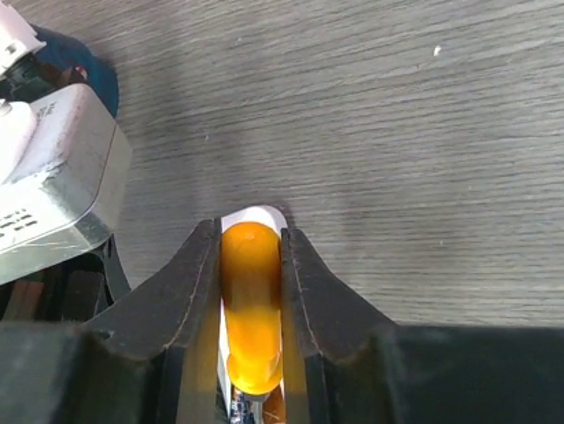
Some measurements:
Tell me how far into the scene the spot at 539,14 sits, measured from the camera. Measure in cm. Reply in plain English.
In camera coordinates, the spot at 539,14 has a depth of 18.6cm.
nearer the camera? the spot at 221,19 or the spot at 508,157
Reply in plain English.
Between the spot at 508,157 and the spot at 221,19, the nearer to the camera turns out to be the spot at 508,157.
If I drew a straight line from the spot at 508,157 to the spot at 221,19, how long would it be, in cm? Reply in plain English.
From the spot at 508,157 to the spot at 221,19 it is 14.4cm.
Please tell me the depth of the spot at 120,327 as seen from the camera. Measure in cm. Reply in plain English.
The depth at the spot at 120,327 is 7.8cm.
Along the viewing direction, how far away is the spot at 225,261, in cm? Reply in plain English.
By my estimate, the spot at 225,261 is 13.6cm from the camera.
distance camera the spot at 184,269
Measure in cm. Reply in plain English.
The distance between the lens and the spot at 184,269 is 10.7cm.
